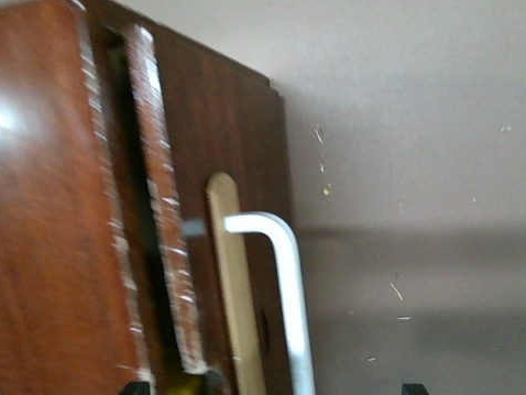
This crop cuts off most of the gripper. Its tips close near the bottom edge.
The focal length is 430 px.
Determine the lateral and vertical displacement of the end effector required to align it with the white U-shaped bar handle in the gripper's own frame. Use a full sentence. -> The gripper is lined up with the white U-shaped bar handle once it moves 0.5cm left and 6.3cm up.
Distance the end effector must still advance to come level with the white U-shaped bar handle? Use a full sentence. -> Along where the gripper points, the separation between its tips and the white U-shaped bar handle is 3.9cm.
